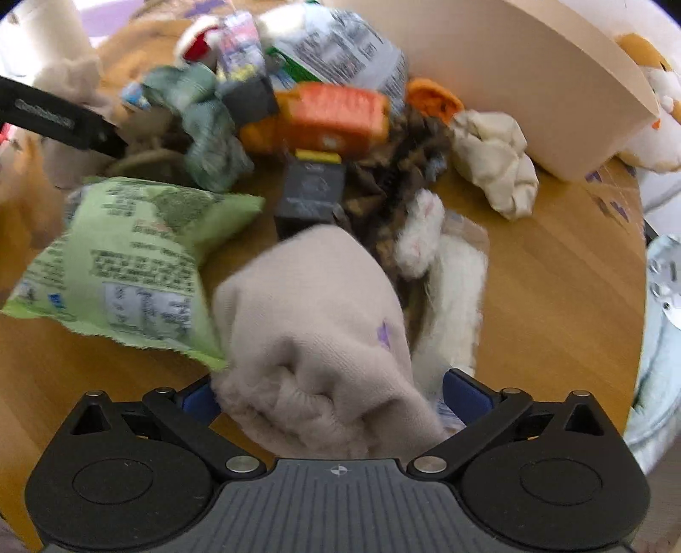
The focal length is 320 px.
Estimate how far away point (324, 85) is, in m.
0.143
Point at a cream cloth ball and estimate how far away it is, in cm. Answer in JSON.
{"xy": [493, 169], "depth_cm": 16.3}
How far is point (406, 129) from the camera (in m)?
0.164
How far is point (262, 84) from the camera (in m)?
0.112
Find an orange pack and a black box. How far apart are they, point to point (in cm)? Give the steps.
Orange pack: at (336, 114), depth: about 13.7 cm
Black box: at (310, 191), depth: about 14.5 cm
Difference in the image plane: about 4.1 cm
Depth difference = 14.5 - 13.7 = 0.8 cm
Straight-line distance = sqrt(difference in the image plane^2 + depth difference^2) = sqrt(4.1^2 + 0.8^2) = 4.2 cm
